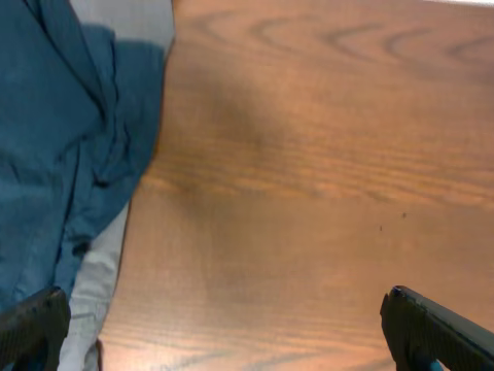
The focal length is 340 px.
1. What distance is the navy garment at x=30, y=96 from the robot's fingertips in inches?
15.0 in
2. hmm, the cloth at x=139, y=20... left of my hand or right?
Left
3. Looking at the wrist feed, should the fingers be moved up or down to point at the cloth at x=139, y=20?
Up
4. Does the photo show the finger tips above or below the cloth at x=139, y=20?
Below
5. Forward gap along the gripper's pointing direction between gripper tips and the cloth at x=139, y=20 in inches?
16.6 in
